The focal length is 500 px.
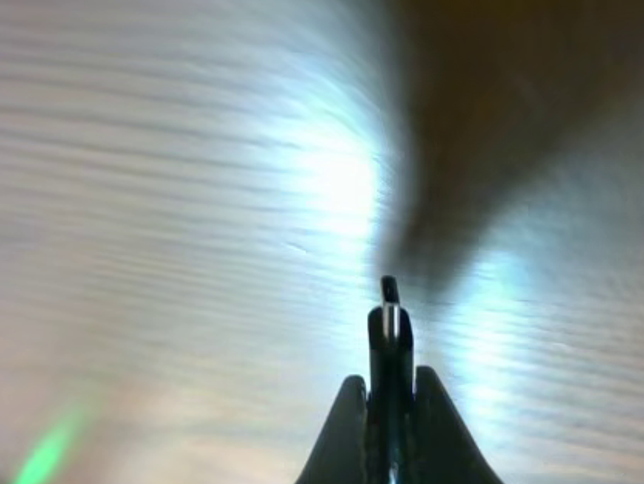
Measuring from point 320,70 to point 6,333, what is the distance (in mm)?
143

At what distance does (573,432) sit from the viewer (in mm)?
125

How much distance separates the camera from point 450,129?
7.7 centimetres

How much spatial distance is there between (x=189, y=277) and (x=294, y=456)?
9.1 cm

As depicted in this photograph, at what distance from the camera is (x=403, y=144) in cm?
8.1

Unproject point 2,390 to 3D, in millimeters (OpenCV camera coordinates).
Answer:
(-118, 55, 200)

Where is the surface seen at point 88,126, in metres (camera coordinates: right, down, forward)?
(-0.042, -0.021, 0.096)

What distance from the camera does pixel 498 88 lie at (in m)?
0.070

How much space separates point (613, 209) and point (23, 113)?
0.350 ft

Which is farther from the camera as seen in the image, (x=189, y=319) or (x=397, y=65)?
(x=189, y=319)

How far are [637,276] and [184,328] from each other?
0.108 m

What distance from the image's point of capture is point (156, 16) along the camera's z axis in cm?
7.7

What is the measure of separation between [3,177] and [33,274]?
0.034 m

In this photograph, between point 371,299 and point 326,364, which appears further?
point 326,364

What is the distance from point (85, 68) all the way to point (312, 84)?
3.9cm

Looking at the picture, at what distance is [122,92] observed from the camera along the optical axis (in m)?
0.089

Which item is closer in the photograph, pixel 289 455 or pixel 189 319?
pixel 189 319

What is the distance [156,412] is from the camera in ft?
0.591

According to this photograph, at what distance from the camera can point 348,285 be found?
10.8cm

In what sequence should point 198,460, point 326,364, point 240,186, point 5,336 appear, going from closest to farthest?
point 240,186 < point 326,364 < point 5,336 < point 198,460

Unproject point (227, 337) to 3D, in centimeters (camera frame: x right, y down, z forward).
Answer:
(-2.4, 2.5, 13.5)

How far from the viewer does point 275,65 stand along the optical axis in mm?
78

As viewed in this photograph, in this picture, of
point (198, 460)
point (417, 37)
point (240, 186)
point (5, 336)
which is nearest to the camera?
point (417, 37)
